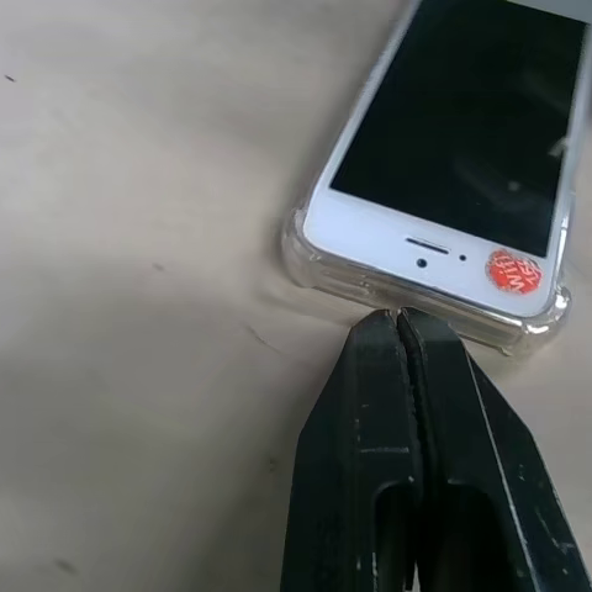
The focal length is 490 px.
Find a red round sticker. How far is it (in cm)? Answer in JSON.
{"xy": [512, 269], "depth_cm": 10.6}
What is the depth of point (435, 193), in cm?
11.4
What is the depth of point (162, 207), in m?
0.109
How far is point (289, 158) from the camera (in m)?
0.120
